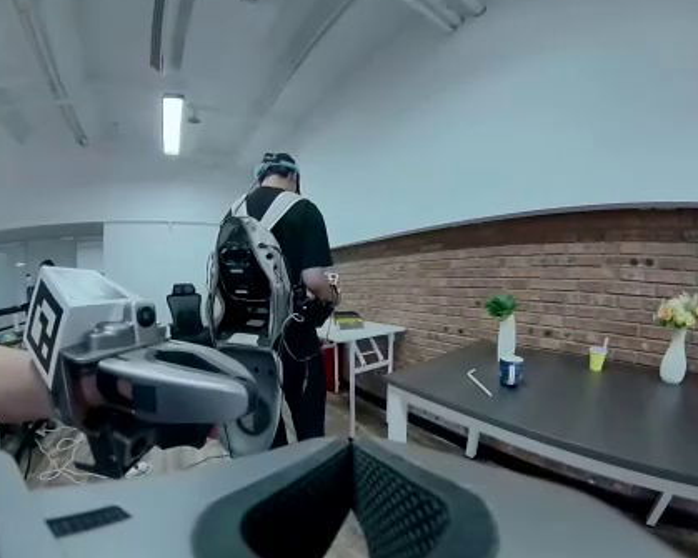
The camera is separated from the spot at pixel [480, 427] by 0.56m.
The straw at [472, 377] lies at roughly 0.80m from the camera.
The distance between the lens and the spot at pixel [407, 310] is 1.83m.
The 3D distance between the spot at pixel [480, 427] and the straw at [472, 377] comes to 0.25m.
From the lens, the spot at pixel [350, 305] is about 2.39m away.
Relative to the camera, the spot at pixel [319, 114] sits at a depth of 2.66m.
